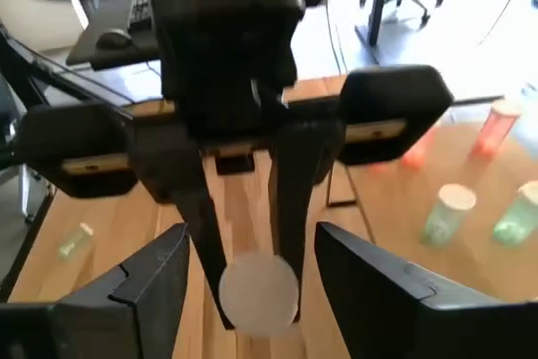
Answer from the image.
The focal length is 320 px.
The pink bottle @ (504, 115) — left of the gripper or not? True or false?
false

Which way should I jog the tool to line it up with the white cap @ (455, 194), left or right?
Confirmed: right.

Vertically, in the tool's frame, how far is it from the tool tip's line to the pink bottle @ (504, 115)?
0.2 centimetres up.

The gripper needs to line up with the pale blue-green bottle @ (515, 225); what side-to-side move does that take?
Best guess: 24.4 centimetres right.

After going 35 centimetres forward, am I still short of the pale blue-green bottle @ (515, 225)? True or false?
false

